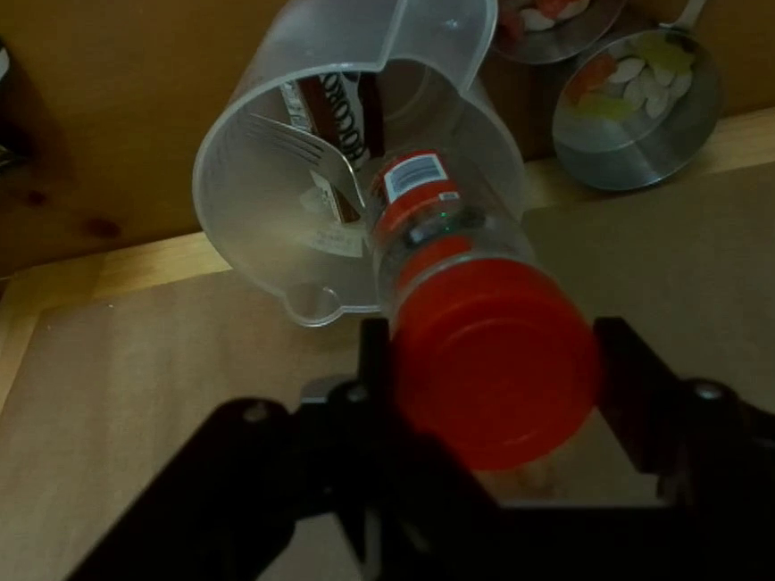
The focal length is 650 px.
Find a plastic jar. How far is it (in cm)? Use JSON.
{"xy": [496, 368], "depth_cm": 14.9}
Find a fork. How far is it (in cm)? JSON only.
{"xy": [270, 131], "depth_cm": 31.8}
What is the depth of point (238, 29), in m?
0.346
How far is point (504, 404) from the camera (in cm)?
15.2
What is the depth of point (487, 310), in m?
0.145
